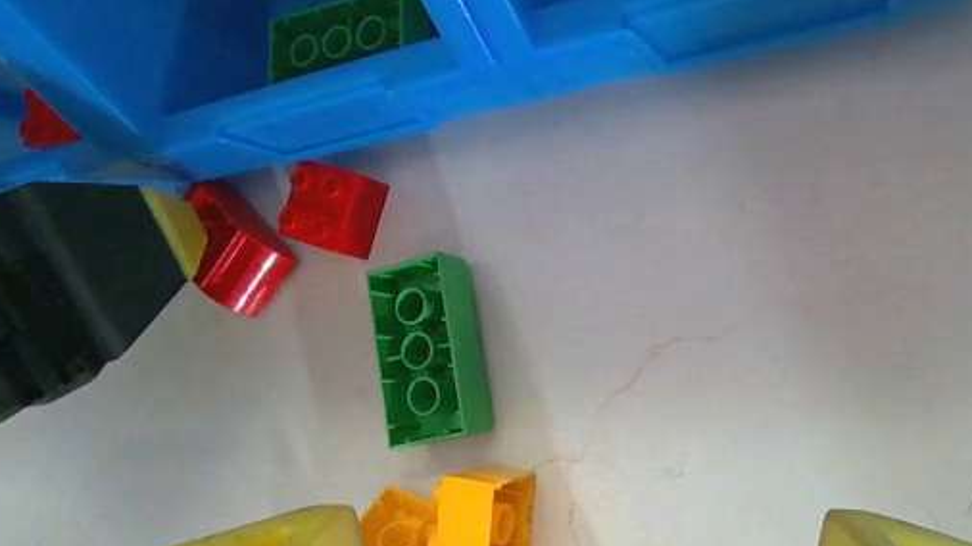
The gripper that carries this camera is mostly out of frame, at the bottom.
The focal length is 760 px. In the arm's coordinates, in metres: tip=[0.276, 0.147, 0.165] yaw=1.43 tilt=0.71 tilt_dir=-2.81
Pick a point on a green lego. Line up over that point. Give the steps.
Green lego: at (427, 350)
Where the gripper would land: (768, 455)
Gap right in the picture ≈ -0.117 m
Gap up in the picture ≈ 0.034 m
Picture right, in the arm's axes = (cos(yaw), sin(yaw)) = (cos(1.43), sin(1.43)) = (0.140, 0.990)
Picture up, in the arm's axes = (-sin(yaw), cos(yaw)) = (-0.990, 0.140)
Move = gap right × picture right + gap up × picture up = -0.117 × (0.140, 0.990) + 0.034 × (-0.990, 0.140) = (-0.050, -0.111) m
Goal = tip + move = (0.276, 0.147) + (-0.050, -0.111) = (0.226, 0.036) m
Distance to move = √((-0.050)² + (-0.111)²) = 0.122 m
Lined up before moving (within 0.02 m)? 0.122 ≥ 0.02, so no
